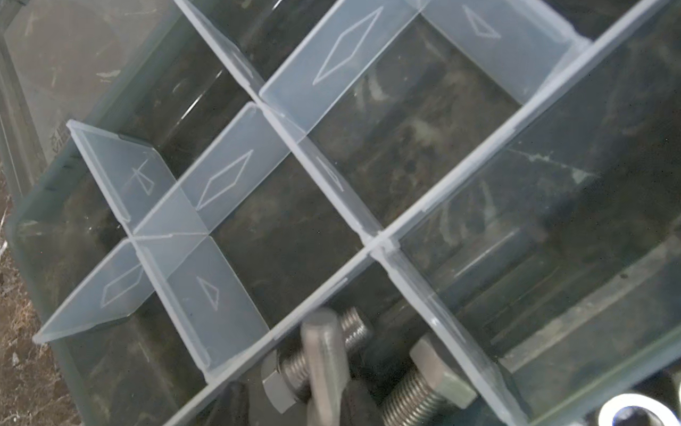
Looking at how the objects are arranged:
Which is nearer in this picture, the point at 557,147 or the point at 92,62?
the point at 557,147

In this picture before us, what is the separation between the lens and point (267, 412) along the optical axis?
17.3cm

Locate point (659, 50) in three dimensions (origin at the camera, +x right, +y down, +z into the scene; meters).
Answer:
(0.114, -0.055, 0.143)

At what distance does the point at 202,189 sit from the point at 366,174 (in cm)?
7.4

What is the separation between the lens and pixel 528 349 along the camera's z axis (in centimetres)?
15.0

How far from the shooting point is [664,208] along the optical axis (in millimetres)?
142

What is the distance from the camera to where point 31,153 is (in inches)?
9.19

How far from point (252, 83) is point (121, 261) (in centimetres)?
9.1

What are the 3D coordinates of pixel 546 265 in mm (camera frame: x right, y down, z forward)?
(78, 18, 150)

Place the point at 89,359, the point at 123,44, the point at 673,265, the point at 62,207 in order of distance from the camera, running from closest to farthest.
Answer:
1. the point at 673,265
2. the point at 89,359
3. the point at 62,207
4. the point at 123,44

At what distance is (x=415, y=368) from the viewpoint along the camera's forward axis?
0.144 m

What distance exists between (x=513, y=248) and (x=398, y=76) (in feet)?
0.273

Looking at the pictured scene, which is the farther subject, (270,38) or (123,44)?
(123,44)

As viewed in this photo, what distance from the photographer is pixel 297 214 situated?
17.7 cm

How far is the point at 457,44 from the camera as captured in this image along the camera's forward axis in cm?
15.8

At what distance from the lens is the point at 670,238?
141 mm

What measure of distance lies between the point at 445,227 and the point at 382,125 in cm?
5.1

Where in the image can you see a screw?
[325, 359]
